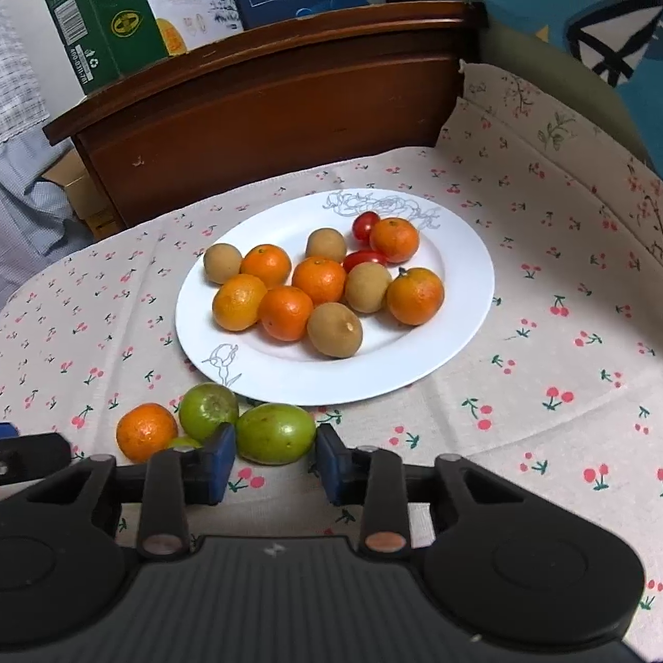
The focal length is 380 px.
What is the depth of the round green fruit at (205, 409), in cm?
17.8
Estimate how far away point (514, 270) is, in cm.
20.5
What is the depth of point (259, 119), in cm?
34.3
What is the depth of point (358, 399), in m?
0.17
